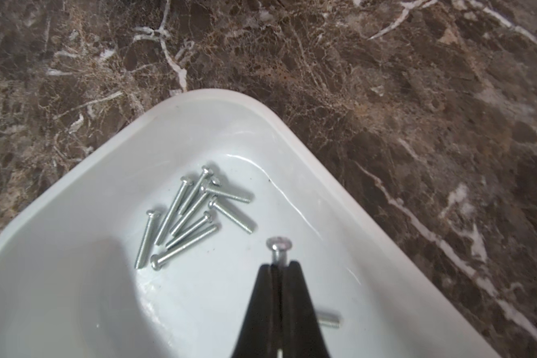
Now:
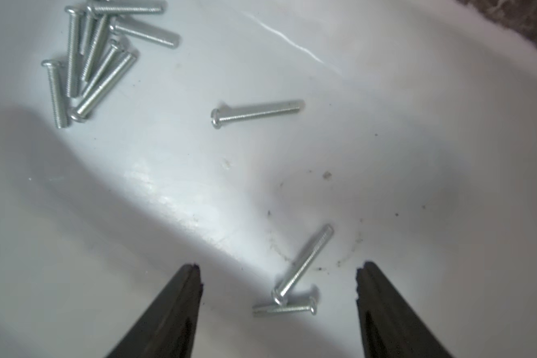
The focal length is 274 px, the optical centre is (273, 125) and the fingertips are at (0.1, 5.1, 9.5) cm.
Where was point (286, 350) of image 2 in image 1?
out of view
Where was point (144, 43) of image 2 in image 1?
[228, 221]
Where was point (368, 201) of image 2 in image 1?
out of view
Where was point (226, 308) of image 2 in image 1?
out of view
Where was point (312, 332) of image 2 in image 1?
out of view
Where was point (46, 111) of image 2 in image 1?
[131, 250]
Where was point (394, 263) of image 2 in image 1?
out of view
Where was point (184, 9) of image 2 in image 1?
[266, 204]
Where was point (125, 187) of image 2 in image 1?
[162, 338]
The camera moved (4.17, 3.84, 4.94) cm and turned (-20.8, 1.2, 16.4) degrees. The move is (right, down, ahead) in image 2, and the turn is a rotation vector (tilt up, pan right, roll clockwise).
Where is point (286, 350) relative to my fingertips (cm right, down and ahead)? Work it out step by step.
In image 1: out of view, so can't triangulate
Depth ~ 13.9 cm
Right of the camera ~ 0.6 cm
Down from the camera ~ 10.7 cm
Offset = (right, down, depth) - fingertips = (0.6, 10.7, 13.9) - (0.1, 5.1, 9.5) = (0.5, 5.6, 4.4) cm
Would the fingertips close on that exact spot? no
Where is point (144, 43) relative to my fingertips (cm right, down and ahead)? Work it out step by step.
In image 1: (228, 221)
Lens distortion: small
Corrected for the turn = (228, 221) rotated by (20.8, -1.2, -16.4) degrees = (239, 128)
Parallax in x = 239 - 144 = 95 px
Pixels from centre = 239 - 273 = -34 px
Depth = (focal length * move right - pixels from centre * move ahead) / parallax = (274 * 4.17 - (-34) * 4.94) / 95 = (1142.58 - (-167.96)) / 95 = 1310.54 / 95 = 13.8 cm
Right of the camera ~ -6.5 cm
Down from the camera ~ -3.9 cm
Offset = (right, down, depth) - fingertips = (-6.5, -3.9, 13.8) - (0.1, 5.1, 9.5) = (-6.6, -9.0, 4.3) cm
Would the fingertips close on that exact spot? no
